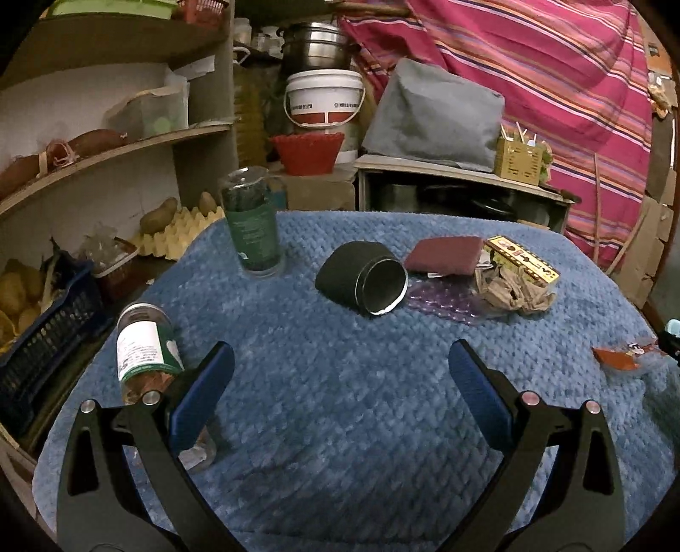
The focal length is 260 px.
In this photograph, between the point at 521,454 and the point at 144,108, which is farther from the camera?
the point at 144,108

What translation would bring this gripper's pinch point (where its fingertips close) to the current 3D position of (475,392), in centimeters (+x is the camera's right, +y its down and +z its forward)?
(5.1, 1.1, -5.0)

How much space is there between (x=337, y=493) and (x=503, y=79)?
1.357 metres

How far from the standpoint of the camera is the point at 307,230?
1.332 ft

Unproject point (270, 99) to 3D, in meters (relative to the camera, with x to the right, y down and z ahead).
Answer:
(-0.284, -0.706, 0.888)

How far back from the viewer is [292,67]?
30.45 inches

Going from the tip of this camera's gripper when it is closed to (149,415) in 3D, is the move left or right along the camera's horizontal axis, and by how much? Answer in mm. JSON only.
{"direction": "left", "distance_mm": 56}

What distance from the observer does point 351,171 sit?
2.630ft

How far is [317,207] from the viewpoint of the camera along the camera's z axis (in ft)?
2.370

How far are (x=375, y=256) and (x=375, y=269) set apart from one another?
0.047 ft

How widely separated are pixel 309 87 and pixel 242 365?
36.91 inches

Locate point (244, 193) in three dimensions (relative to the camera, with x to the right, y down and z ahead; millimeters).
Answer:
(-96, -77, 244)

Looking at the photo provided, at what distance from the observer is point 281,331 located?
23.8cm

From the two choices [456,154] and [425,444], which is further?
[456,154]

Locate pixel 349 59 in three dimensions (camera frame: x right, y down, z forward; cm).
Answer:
(3.7, -85.2, 80.6)

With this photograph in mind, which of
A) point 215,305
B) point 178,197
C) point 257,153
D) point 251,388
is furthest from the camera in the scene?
point 257,153

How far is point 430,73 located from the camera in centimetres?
66.9

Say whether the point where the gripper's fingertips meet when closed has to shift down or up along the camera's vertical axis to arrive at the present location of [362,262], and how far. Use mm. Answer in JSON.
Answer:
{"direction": "up", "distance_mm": 43}

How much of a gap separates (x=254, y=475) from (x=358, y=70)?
131.6 cm

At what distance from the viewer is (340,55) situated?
76.1 centimetres

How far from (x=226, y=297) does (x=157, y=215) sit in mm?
542

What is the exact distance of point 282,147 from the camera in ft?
2.394

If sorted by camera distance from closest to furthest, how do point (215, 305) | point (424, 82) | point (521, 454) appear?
point (521, 454), point (215, 305), point (424, 82)

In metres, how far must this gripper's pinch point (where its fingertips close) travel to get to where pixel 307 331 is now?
0.114

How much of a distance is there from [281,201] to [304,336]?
58.9cm

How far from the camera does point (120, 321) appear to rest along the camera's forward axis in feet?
0.562
